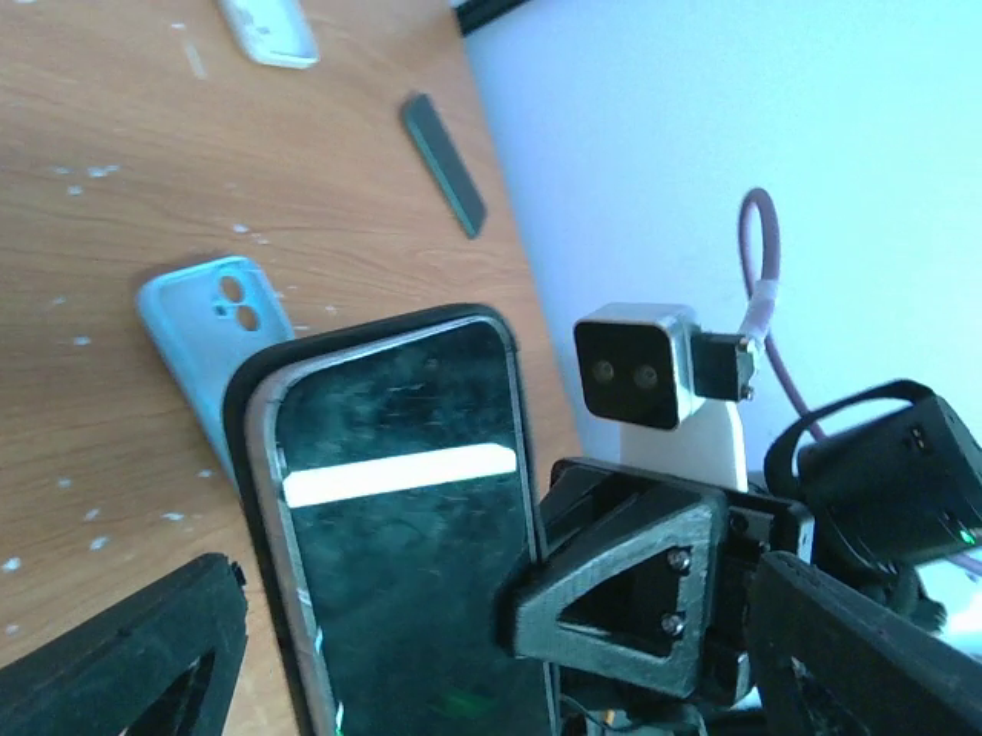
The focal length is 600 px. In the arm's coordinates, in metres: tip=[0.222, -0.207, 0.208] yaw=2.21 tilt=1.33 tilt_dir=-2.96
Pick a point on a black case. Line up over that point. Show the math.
Black case: pixel (241, 437)
Spot straight below the gripper: left of the image
Offset right in the image: about -0.021 m, ignoring height (the point only appears right of the landing spot because of the viewpoint)
Offset up in the image: about 0.029 m
Image right, in the arm's axes = (cos(yaw), sin(yaw)) = (cos(2.21), sin(2.21)) = (-0.597, 0.803)
Image up, in the arm's axes = (-sin(yaw), cos(yaw)) = (-0.803, -0.597)
Move = offset right * image right + offset up * image up = -0.021 * (-0.597, 0.803) + 0.029 * (-0.803, -0.597) = (-0.011, -0.034) m
Target = tip + move = (0.222, -0.207) + (-0.011, -0.034) = (0.211, -0.241) m
Length of the move = sqrt((-0.011)^2 + (-0.034)^2) = 0.036 m
Lined up before the move (within 0.02 m)? 0.036 >= 0.02, so no
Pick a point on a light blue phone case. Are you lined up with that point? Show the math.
Light blue phone case: pixel (200, 338)
Spot straight below the gripper: left of the image
Offset right in the image: about 0.046 m
Offset up in the image: about 0.159 m
Image right, in the arm's axes = (cos(yaw), sin(yaw)) = (cos(2.21), sin(2.21)) = (-0.597, 0.803)
Image up, in the arm's axes = (-sin(yaw), cos(yaw)) = (-0.803, -0.597)
Move = offset right * image right + offset up * image up = 0.046 * (-0.597, 0.803) + 0.159 * (-0.803, -0.597) = (-0.155, -0.058) m
Target = tip + move = (0.222, -0.207) + (-0.155, -0.058) = (0.067, -0.265) m
Length of the move = sqrt((-0.155)^2 + (-0.058)^2) = 0.165 m
Lined up (within 0.02 m)? 0.165 >= 0.02, so no
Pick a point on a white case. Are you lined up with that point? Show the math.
White case: pixel (269, 28)
Spot straight below the gripper: left of the image
Offset right in the image: about 0.010 m
Offset up in the image: about 0.407 m
Image right, in the arm's axes = (cos(yaw), sin(yaw)) = (cos(2.21), sin(2.21)) = (-0.597, 0.803)
Image up, in the arm's axes = (-sin(yaw), cos(yaw)) = (-0.803, -0.597)
Move = offset right * image right + offset up * image up = 0.010 * (-0.597, 0.803) + 0.407 * (-0.803, -0.597) = (-0.333, -0.235) m
Target = tip + move = (0.222, -0.207) + (-0.333, -0.235) = (-0.111, -0.442) m
Length of the move = sqrt((-0.333)^2 + (-0.235)^2) = 0.408 m
Lined up (within 0.02 m)? 0.408 >= 0.02, so no
